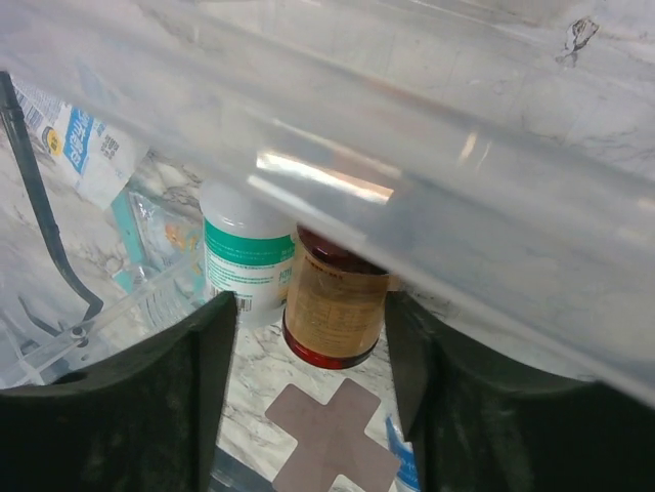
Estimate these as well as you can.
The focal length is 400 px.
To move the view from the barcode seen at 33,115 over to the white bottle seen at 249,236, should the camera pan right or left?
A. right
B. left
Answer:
A
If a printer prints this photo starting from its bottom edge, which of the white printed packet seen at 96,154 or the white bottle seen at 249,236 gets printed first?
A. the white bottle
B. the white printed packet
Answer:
A
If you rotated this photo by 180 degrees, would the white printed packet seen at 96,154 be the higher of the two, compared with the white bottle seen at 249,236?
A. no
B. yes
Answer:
A
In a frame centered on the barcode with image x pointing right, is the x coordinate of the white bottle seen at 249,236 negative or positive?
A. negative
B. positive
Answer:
B
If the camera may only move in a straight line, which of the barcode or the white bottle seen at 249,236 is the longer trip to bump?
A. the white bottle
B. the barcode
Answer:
B
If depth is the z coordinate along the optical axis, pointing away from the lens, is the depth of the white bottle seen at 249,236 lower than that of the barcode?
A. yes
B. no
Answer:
A
